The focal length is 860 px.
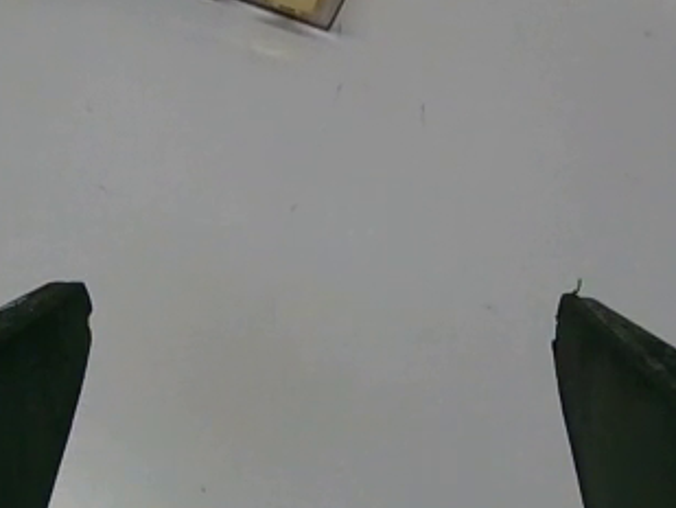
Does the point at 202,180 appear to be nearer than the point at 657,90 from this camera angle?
Yes

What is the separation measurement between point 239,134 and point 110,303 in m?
0.144

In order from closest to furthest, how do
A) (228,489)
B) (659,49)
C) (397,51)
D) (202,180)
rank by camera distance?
(228,489)
(202,180)
(397,51)
(659,49)

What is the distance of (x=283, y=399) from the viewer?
48.7 cm

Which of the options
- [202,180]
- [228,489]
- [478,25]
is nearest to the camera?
[228,489]

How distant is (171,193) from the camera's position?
52.2 centimetres

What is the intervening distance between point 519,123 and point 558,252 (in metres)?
0.108

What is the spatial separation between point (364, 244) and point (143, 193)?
0.462ft

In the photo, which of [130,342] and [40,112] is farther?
[40,112]

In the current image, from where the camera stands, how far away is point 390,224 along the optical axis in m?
0.563

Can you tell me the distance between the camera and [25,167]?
0.498 m

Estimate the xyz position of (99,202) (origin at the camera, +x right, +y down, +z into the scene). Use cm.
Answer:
(-13.9, -3.0, 50.3)

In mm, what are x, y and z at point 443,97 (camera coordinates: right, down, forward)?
(78, -116, 629)

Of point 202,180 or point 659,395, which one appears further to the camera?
point 202,180

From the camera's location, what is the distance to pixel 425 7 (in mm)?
665

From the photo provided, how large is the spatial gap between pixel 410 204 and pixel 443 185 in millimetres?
33

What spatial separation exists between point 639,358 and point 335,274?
0.428 m

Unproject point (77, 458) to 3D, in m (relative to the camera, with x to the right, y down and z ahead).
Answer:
(-0.131, 0.102, 0.439)

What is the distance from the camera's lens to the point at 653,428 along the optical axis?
100mm

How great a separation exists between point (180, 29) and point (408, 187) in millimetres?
188

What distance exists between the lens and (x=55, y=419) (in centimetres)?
13.7

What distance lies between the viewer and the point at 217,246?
20.31 inches

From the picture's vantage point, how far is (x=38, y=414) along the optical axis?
0.425ft
